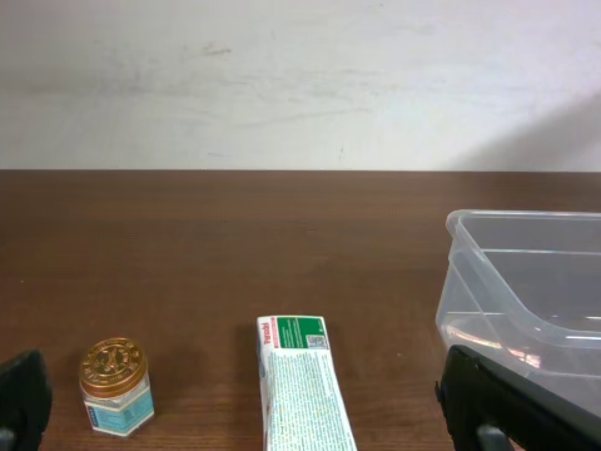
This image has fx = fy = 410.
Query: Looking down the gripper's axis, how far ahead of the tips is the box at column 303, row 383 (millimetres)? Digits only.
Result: 116
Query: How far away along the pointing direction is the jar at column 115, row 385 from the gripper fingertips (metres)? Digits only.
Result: 0.101
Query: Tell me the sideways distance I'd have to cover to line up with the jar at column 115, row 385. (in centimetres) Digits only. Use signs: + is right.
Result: -7.7
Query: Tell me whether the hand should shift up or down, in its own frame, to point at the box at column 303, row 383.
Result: down
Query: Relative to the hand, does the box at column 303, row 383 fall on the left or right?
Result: right
